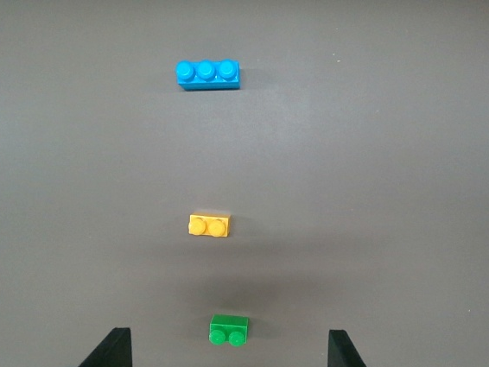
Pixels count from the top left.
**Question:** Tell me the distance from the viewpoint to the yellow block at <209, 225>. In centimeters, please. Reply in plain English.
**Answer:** Measured from the camera, the yellow block at <209, 225> is 52.8 cm away.

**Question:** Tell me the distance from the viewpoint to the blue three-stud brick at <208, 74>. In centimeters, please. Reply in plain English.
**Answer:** Measured from the camera, the blue three-stud brick at <208, 74> is 50.5 cm away.

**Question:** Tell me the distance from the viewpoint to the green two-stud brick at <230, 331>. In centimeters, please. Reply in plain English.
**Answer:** Measured from the camera, the green two-stud brick at <230, 331> is 55.9 cm away.

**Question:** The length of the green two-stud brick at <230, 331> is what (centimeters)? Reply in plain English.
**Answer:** The length of the green two-stud brick at <230, 331> is about 6.5 cm.

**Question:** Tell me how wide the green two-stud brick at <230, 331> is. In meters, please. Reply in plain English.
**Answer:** A grasp on the green two-stud brick at <230, 331> requires a jaw opening of about 0.045 m.

